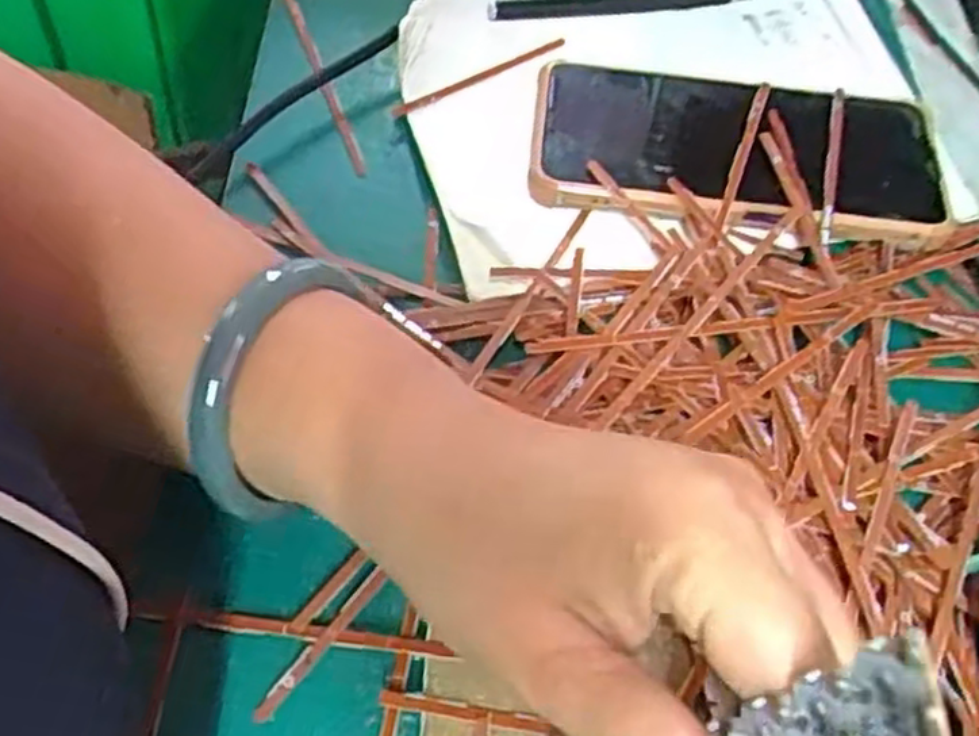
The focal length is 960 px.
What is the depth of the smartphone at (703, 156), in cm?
37.7
